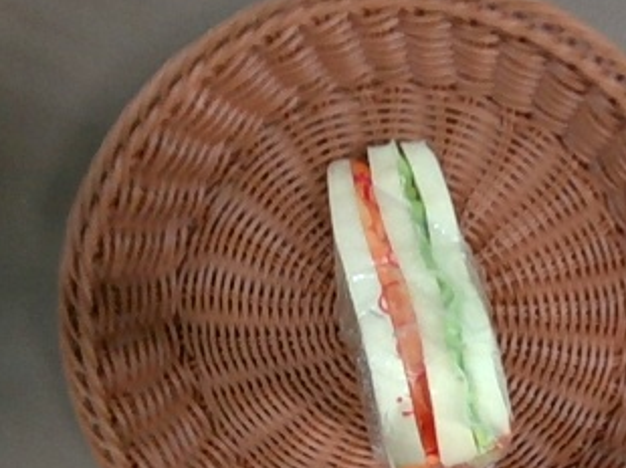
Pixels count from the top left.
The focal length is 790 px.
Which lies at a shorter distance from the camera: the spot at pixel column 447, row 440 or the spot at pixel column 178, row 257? The spot at pixel column 447, row 440
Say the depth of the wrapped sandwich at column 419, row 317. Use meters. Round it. ~0.28 metres
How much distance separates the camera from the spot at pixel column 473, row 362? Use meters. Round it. ~0.27 metres
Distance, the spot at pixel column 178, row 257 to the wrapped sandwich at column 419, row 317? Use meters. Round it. ~0.14 metres
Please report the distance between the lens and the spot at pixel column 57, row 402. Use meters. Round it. ~0.42 metres
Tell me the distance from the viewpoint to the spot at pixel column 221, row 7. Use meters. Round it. ~0.39 metres
